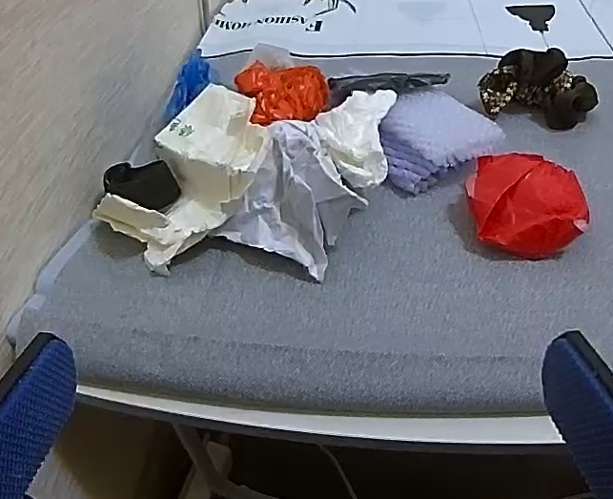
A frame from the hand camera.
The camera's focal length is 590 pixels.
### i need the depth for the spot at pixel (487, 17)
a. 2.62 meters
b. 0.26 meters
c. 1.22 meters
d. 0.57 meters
d

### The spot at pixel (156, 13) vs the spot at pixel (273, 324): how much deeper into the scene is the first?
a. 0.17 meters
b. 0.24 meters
a

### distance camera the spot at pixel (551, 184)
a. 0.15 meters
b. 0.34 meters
b

